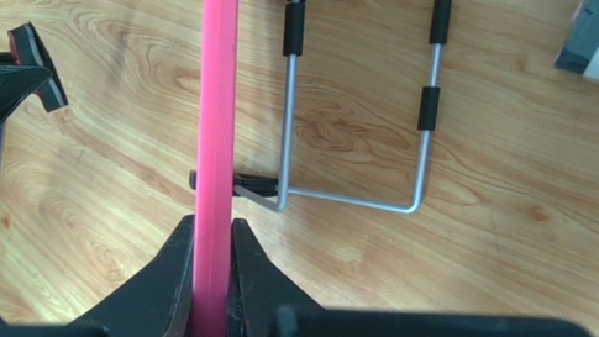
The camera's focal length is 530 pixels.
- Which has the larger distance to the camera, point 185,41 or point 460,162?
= point 185,41
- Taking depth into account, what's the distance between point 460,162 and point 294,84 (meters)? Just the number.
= 0.124
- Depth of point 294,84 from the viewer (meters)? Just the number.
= 0.385
